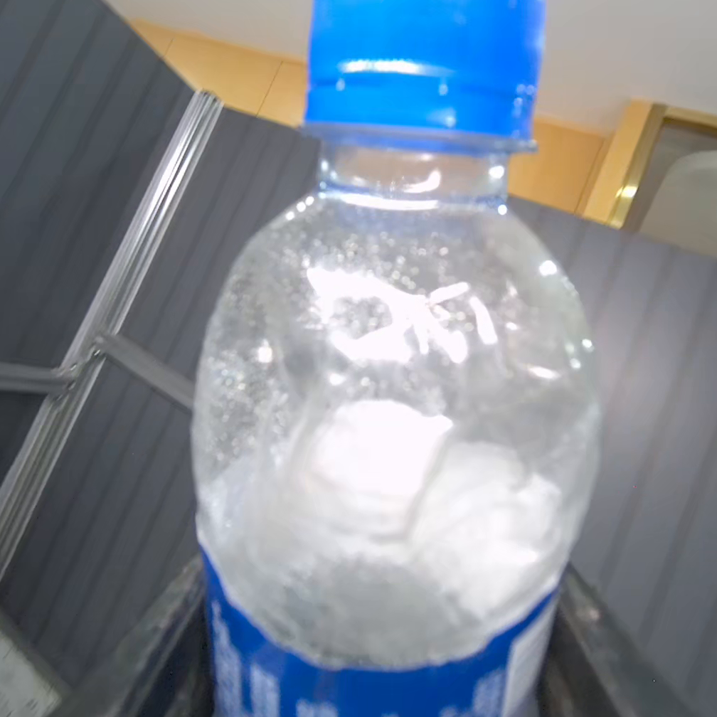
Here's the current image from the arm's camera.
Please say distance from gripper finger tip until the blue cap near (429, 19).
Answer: 3.6 in
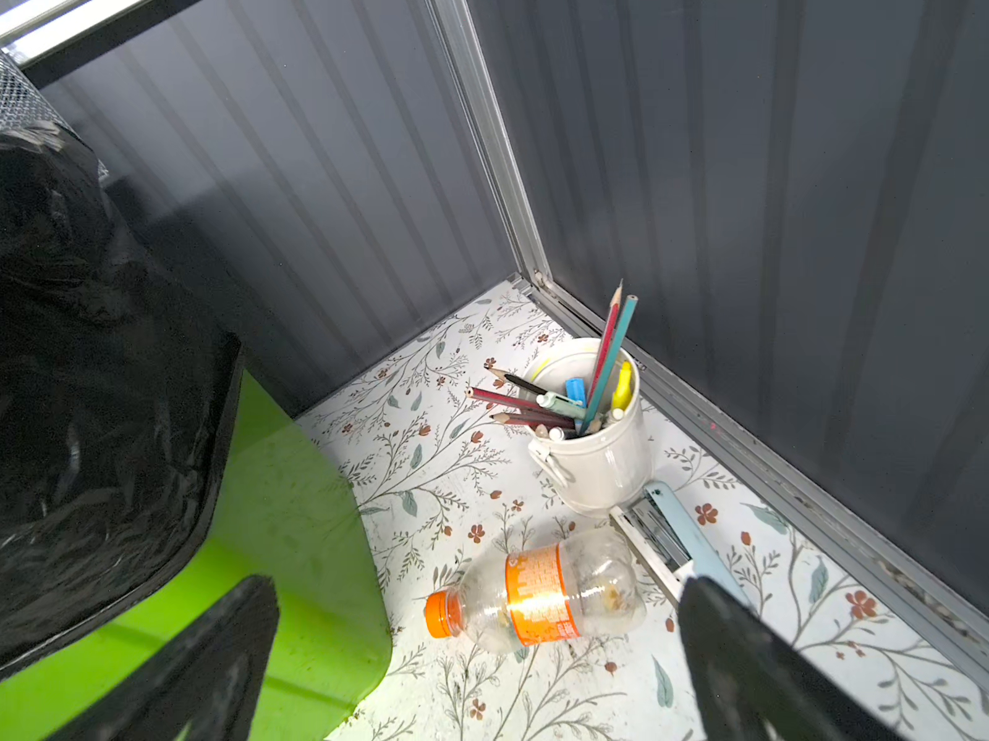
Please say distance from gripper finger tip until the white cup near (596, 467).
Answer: 9.1 in
